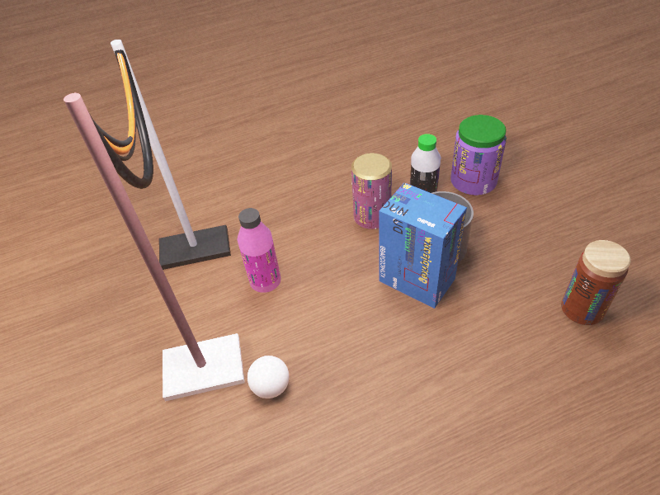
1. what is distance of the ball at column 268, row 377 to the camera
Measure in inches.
28.2
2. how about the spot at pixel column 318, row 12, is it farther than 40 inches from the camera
yes
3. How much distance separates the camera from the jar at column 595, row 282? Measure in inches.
28.5
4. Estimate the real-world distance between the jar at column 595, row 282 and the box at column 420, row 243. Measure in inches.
9.2
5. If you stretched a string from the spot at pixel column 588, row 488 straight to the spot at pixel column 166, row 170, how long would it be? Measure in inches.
27.6
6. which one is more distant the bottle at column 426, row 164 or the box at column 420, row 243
bottle
